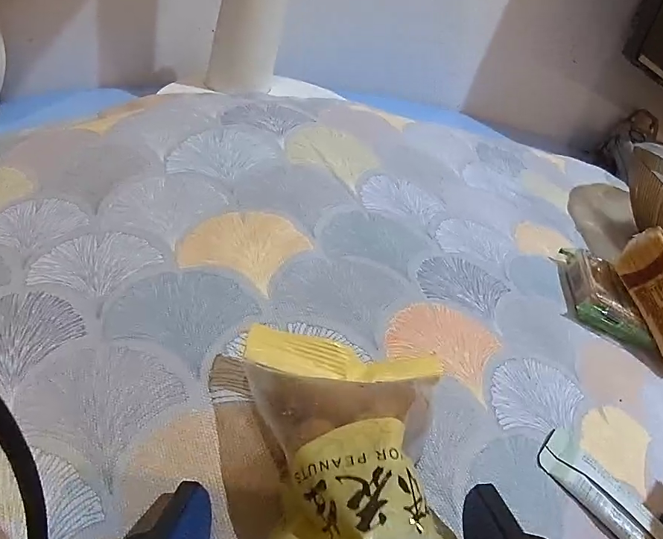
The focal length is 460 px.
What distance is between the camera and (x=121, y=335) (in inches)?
5.72

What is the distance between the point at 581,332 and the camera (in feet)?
0.711

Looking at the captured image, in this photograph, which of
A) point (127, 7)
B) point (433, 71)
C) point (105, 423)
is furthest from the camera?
point (433, 71)

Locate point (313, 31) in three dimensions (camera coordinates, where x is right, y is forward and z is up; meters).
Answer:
(-0.015, 0.375, 0.217)

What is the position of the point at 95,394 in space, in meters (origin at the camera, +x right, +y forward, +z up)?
(-0.074, 0.126, -0.036)

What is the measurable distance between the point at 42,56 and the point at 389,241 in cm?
32.4

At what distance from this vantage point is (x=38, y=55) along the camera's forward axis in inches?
11.63

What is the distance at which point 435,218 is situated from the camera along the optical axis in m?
0.258

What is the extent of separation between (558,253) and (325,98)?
0.210 metres

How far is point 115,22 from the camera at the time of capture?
310mm

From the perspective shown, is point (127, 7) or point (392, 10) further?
point (392, 10)

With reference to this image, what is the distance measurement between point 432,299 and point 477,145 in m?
0.204

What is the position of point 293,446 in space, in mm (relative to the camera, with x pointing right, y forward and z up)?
(-10, 113, -46)

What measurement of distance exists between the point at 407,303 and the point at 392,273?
0.019 meters

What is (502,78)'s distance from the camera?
1.530 ft

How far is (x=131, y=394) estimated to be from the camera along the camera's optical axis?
0.129 meters

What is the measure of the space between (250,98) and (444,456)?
0.249 meters

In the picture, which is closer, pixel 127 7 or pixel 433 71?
pixel 127 7

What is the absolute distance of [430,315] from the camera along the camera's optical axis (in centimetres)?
19.1

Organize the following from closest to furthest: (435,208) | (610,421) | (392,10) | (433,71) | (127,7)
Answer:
(610,421), (435,208), (127,7), (392,10), (433,71)

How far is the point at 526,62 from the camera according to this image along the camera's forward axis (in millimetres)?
457

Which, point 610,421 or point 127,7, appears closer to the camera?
point 610,421

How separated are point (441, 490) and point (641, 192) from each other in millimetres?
303
